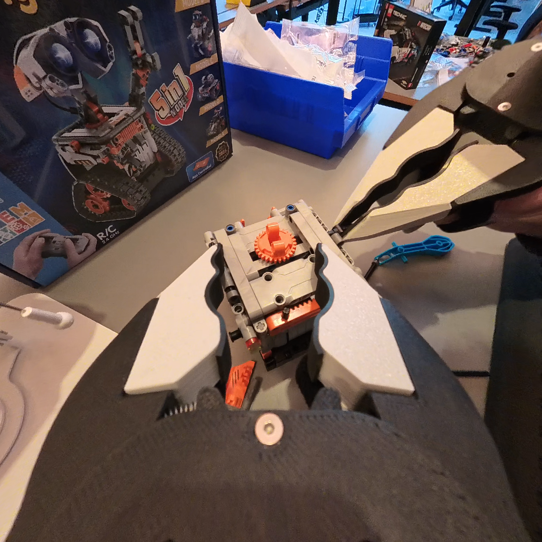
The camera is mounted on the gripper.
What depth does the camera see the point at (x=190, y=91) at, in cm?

The camera is 26.6 cm from the point at (x=190, y=91).

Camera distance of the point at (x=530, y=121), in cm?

The point at (x=530, y=121) sits about 12.4 cm away.

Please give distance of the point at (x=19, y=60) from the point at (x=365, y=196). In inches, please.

About 10.2 in, straight-line.

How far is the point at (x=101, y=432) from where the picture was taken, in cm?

Depth: 5.2 cm.

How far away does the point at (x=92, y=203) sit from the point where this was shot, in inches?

Close to 9.7 in.

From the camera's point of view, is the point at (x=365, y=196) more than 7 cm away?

yes

